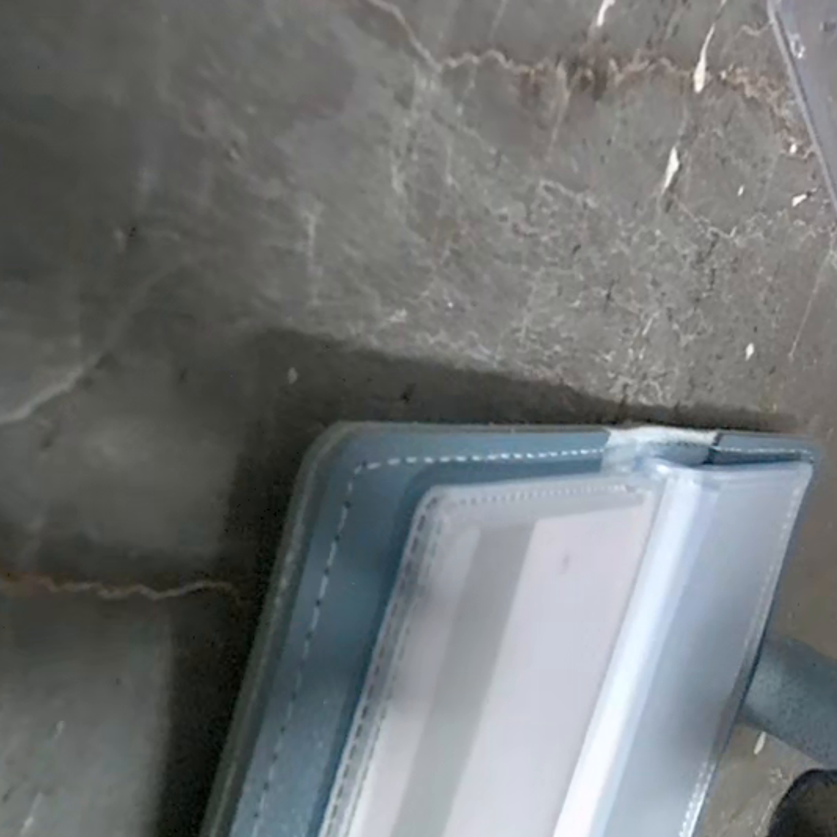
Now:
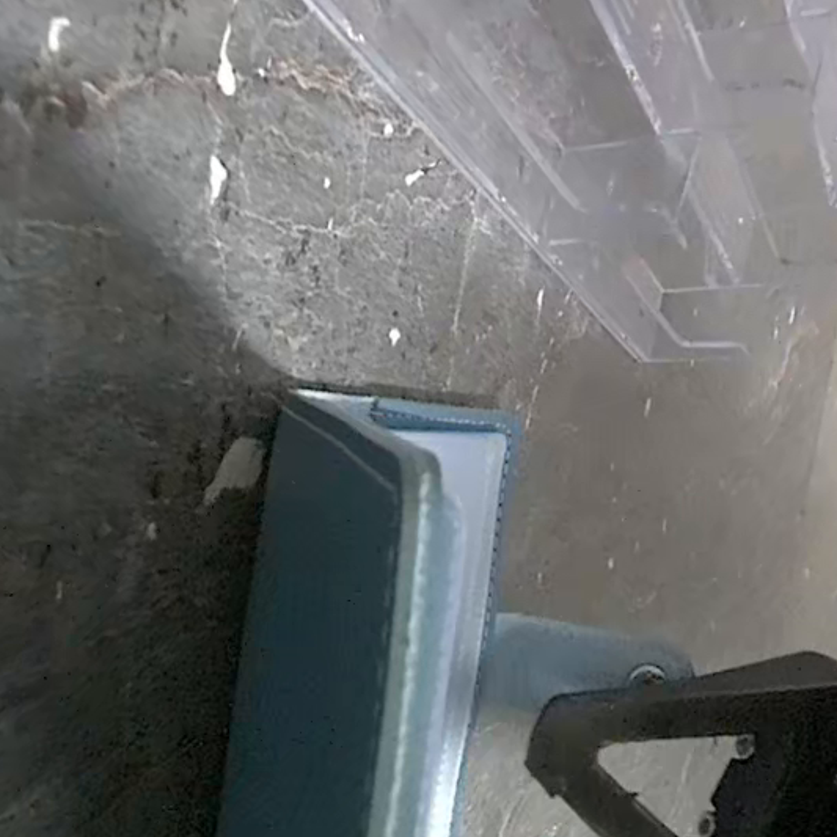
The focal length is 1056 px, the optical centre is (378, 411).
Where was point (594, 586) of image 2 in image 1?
[823, 639]
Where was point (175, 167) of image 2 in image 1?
[648, 152]
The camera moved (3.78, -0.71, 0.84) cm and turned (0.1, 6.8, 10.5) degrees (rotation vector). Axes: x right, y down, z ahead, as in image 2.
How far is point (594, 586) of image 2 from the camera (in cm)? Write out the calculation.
In image 1: (823, 639)
Lens distortion: small, but non-square pixels can throw off triangulation
Depth ≈ 31.4 cm
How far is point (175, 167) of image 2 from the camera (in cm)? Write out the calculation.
In image 1: (648, 152)
Lens distortion: small, but non-square pixels can throw off triangulation
Depth ≈ 13.2 cm
